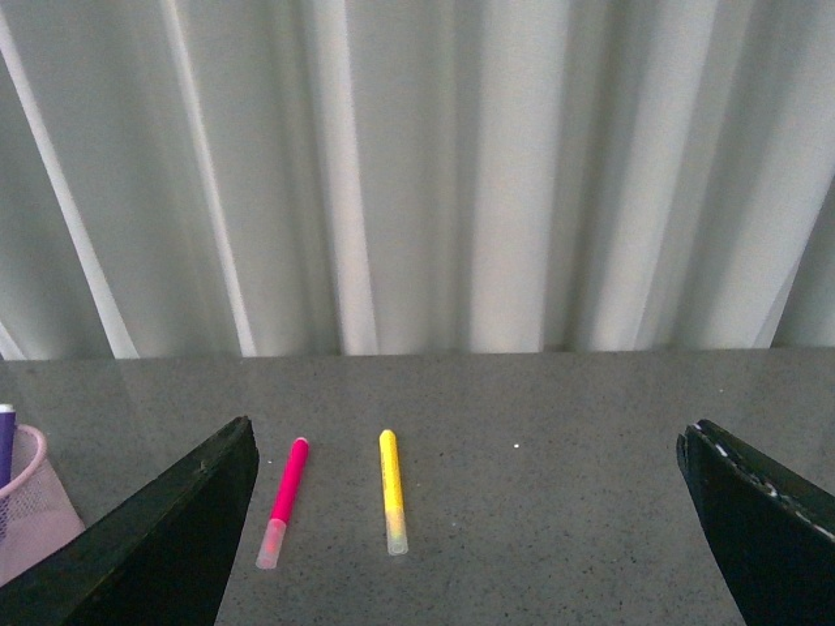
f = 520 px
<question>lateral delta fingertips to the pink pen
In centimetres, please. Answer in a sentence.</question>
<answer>The left-right offset of the pink pen with respect to the end effector is 12 centimeters left.</answer>
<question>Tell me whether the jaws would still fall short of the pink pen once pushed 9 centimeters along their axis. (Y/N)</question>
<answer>Y</answer>
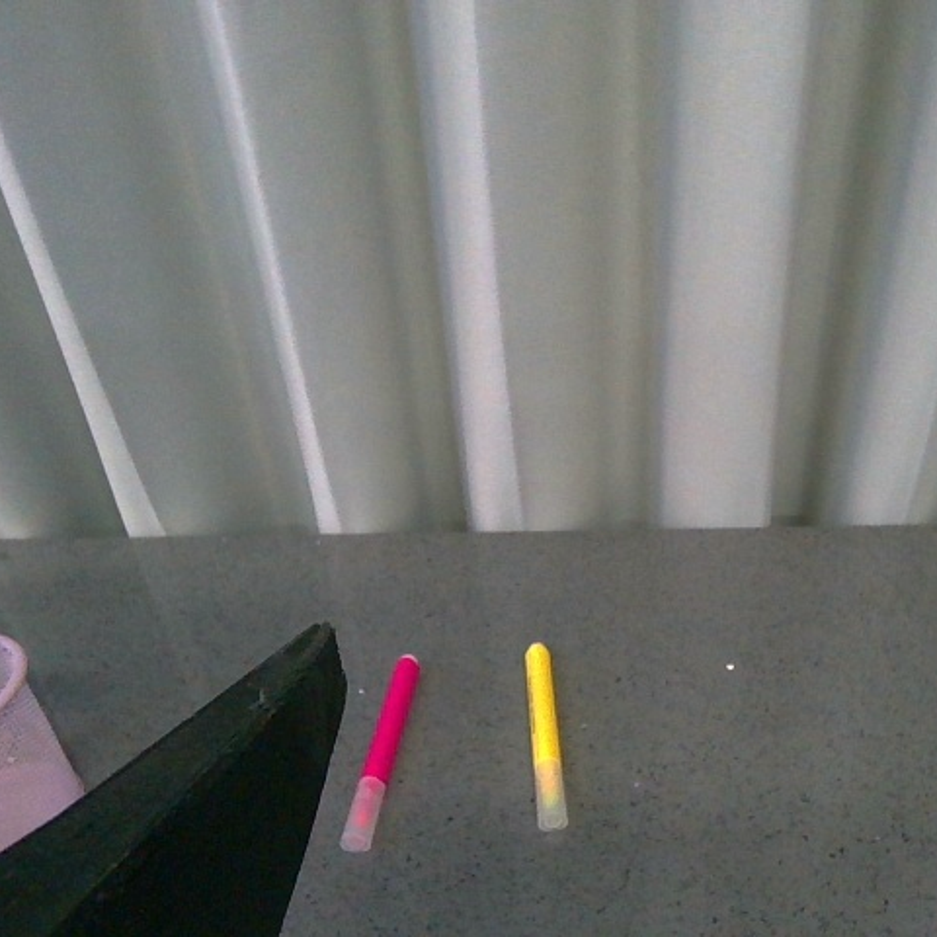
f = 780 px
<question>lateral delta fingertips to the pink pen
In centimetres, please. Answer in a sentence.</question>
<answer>The left-right offset of the pink pen with respect to the end effector is 12 centimeters left.</answer>
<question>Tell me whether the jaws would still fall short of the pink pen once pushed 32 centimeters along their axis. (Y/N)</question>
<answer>N</answer>
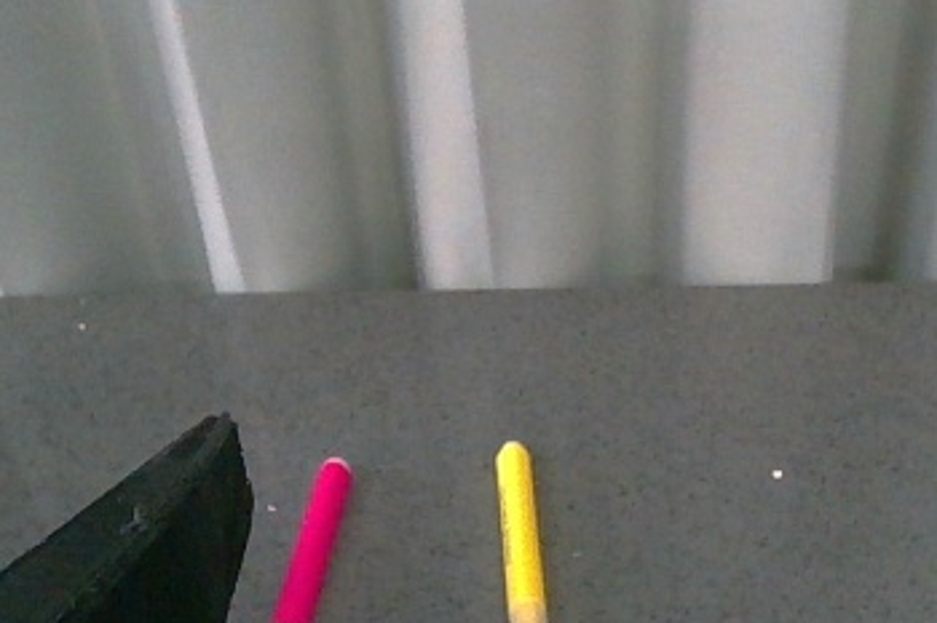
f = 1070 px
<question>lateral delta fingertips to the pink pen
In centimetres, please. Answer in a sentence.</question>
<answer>The left-right offset of the pink pen with respect to the end effector is 12 centimeters left.</answer>
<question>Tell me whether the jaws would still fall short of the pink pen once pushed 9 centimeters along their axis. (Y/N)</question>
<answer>Y</answer>
